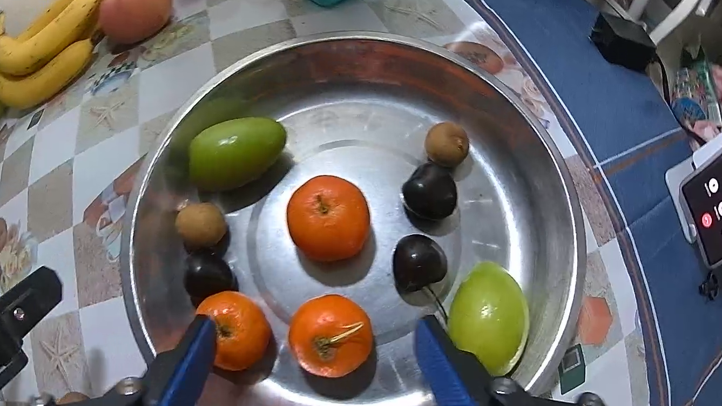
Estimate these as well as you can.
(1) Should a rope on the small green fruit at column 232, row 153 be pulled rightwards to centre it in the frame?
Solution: yes
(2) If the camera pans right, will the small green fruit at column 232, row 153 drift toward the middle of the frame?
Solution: no
